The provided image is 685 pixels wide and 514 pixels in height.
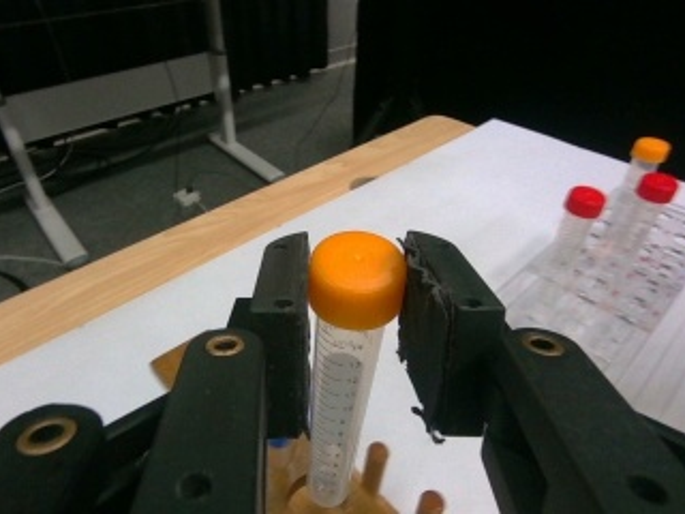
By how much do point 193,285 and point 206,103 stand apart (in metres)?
2.156

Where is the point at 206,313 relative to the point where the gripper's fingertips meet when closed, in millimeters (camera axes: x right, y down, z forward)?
(-112, 38, 254)

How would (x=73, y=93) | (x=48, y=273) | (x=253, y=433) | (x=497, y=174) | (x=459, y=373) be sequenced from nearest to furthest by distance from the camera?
(x=253, y=433)
(x=459, y=373)
(x=497, y=174)
(x=48, y=273)
(x=73, y=93)

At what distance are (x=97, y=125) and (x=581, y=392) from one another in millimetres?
2277

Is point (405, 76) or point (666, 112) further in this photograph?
point (405, 76)

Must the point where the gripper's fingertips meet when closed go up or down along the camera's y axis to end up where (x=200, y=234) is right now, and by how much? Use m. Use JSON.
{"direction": "up", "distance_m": 0.031}

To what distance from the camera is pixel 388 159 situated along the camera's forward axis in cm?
62.6

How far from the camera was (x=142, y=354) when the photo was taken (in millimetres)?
334

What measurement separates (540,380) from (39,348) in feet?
1.223

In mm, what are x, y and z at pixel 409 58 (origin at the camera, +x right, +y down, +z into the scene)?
(209, -620, 1469)

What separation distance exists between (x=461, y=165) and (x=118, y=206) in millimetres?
1385

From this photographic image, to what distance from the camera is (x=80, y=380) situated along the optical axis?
313 mm

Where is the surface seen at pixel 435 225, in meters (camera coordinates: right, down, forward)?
(0.093, -0.031, 0.476)

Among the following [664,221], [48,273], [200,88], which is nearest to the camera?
[664,221]

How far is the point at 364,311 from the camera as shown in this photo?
0.296 ft

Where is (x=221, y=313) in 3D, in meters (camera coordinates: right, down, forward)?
(-0.098, 0.046, 0.369)

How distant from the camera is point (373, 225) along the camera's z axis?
0.472 meters

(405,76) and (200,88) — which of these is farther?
(200,88)

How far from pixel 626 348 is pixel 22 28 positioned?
2.028 meters

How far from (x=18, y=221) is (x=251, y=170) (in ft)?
2.730

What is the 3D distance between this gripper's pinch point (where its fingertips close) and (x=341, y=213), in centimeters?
37.8

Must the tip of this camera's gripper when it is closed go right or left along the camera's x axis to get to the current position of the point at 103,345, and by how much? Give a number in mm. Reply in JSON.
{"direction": "left", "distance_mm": 182}

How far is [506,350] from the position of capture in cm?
7.2

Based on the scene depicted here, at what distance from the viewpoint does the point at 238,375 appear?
6.3 cm

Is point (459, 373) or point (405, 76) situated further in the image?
point (405, 76)

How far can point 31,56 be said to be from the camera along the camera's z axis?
1.628m

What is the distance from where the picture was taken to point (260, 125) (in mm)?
2152
